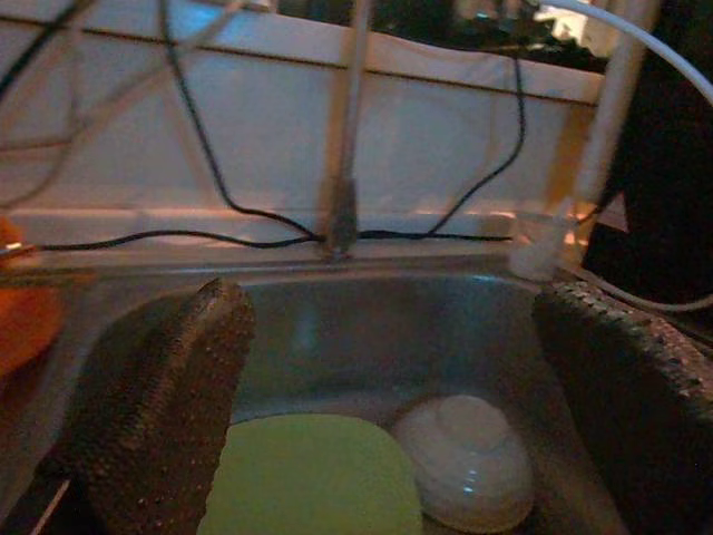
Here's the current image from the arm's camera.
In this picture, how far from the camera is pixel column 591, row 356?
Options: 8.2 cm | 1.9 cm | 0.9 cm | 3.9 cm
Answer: 8.2 cm
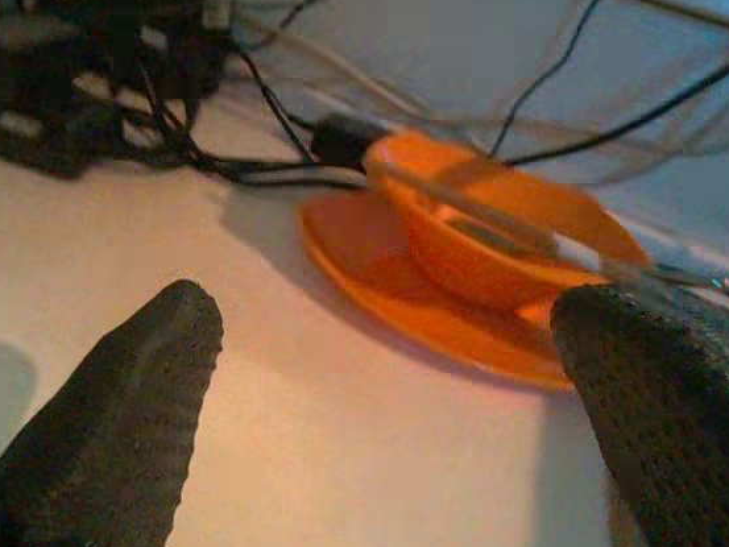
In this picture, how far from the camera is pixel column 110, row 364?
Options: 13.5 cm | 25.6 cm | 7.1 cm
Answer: 7.1 cm
